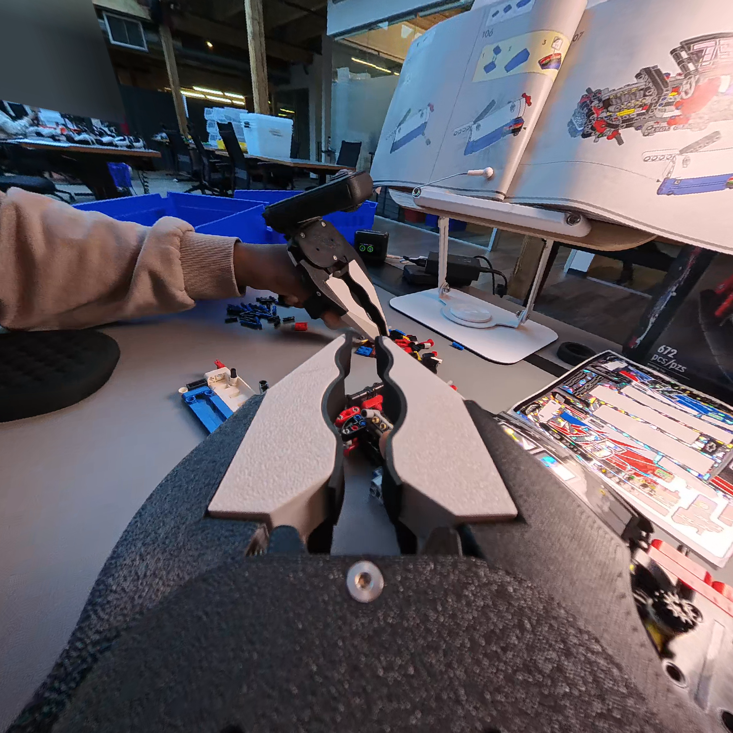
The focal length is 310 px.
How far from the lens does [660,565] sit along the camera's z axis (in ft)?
0.488

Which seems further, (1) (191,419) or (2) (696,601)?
(1) (191,419)

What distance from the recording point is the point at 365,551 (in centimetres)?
18.8

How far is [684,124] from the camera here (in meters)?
0.266

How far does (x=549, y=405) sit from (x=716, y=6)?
1.174 ft

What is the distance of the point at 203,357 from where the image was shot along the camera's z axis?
1.118 ft

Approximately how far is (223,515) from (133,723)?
0.095 ft

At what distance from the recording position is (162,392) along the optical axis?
29.0cm

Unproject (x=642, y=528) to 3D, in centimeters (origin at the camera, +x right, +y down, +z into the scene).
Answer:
(14.5, 8.5, 16.2)

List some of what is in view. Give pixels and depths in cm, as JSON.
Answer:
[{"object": "car", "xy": [363, 420], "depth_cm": 24.2}, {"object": "shiny sticker sheet", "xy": [634, 436], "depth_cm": 27.2}, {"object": "blue-and-white subassembly", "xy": [214, 393], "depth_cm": 28.2}, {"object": "open instruction booklet", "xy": [515, 99], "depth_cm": 32.6}]

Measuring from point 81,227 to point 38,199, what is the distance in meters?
0.042

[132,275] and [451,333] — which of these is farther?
[451,333]

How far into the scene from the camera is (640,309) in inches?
104.24

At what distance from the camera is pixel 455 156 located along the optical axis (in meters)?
0.378

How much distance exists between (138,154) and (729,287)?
316.8 cm

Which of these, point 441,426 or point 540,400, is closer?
point 441,426

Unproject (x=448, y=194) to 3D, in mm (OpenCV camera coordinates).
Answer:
(101, -211, 377)

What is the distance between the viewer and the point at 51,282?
30.5 cm
